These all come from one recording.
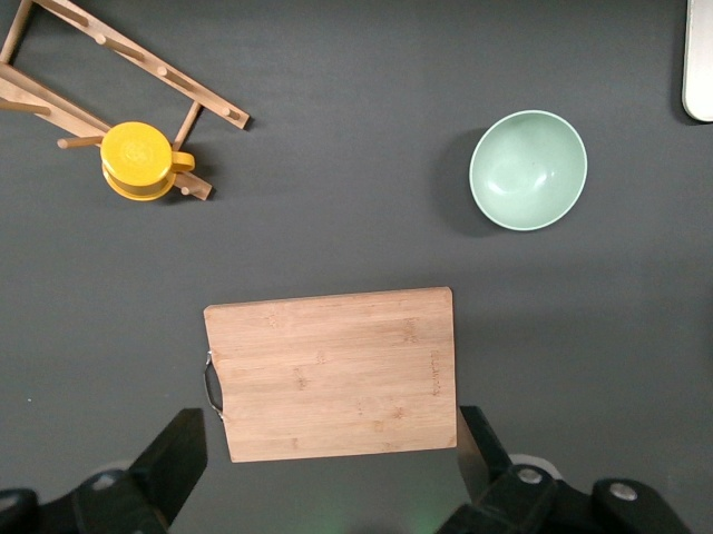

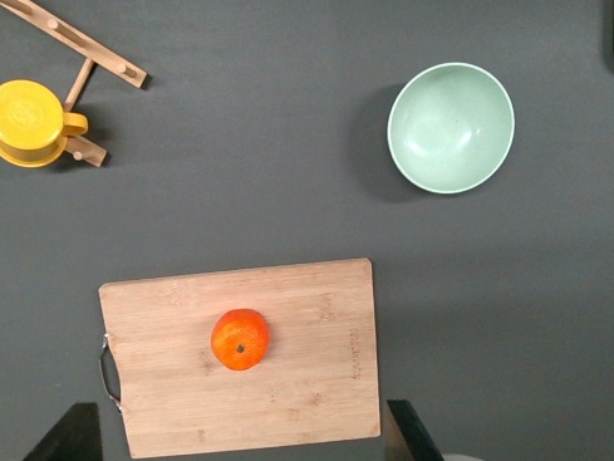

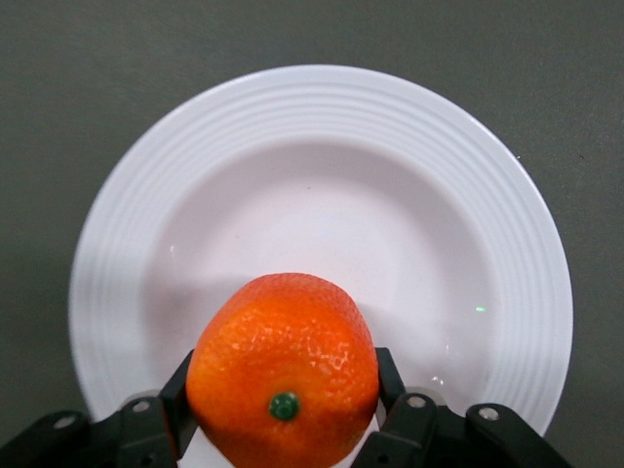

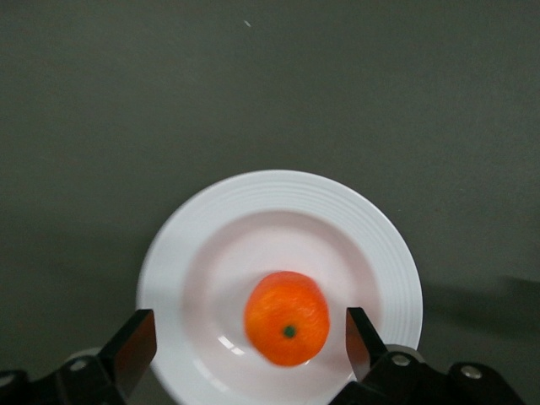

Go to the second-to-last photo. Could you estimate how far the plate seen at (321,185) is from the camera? 18.2 cm.
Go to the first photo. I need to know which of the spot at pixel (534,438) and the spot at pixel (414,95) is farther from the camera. The spot at pixel (534,438).
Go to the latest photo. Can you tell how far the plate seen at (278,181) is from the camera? 25.3 cm.
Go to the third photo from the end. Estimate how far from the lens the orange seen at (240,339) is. 53.6 cm.
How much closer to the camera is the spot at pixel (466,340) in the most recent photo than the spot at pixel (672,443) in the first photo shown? 34.5 cm.
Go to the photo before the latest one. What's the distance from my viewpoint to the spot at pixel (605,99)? 18.6 cm.
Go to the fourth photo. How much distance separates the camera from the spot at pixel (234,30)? 27.5 cm.
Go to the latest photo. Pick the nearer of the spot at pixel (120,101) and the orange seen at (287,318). The orange seen at (287,318).
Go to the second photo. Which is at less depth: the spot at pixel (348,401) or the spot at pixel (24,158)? The spot at pixel (24,158).
